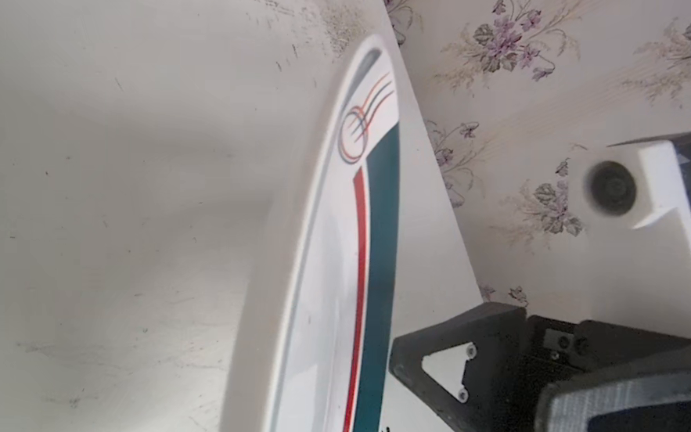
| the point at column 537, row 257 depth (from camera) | 76 cm |
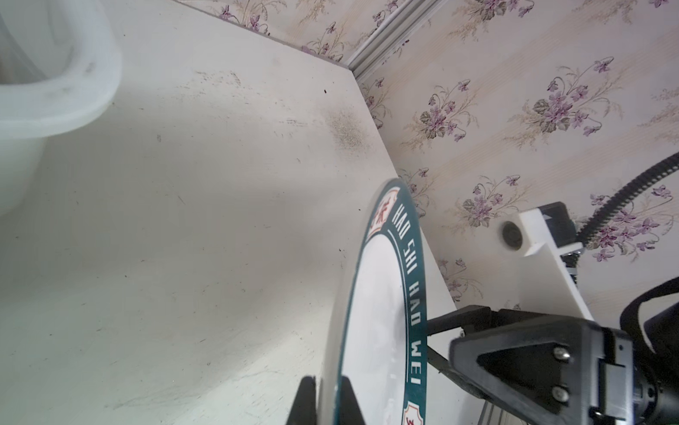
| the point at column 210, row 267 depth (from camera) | 27 cm |
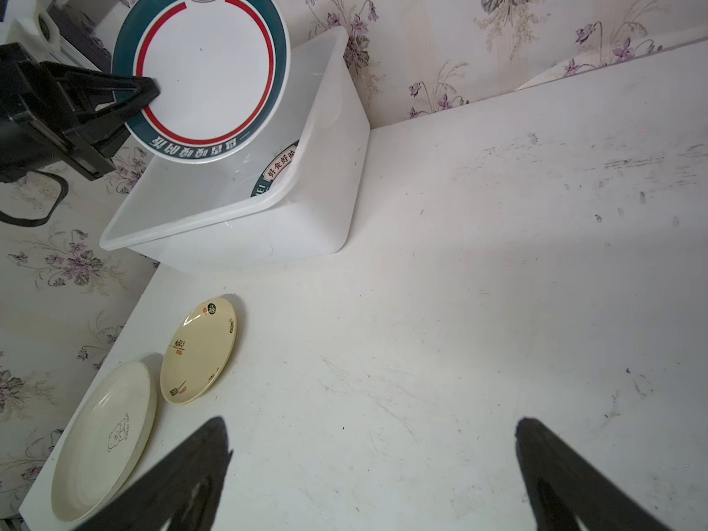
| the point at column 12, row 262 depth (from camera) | 57 cm |
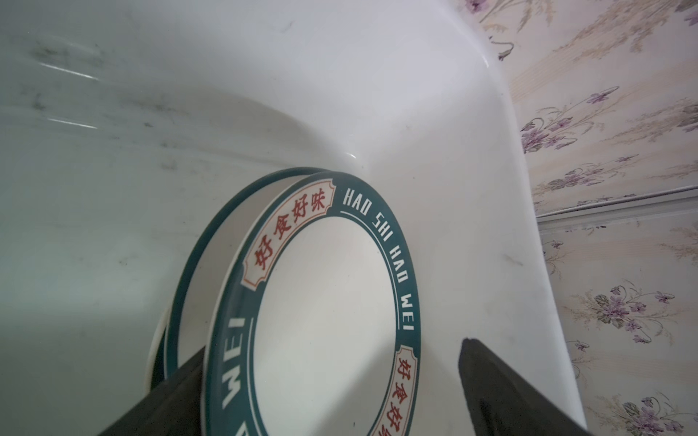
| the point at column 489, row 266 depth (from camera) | 17 cm |
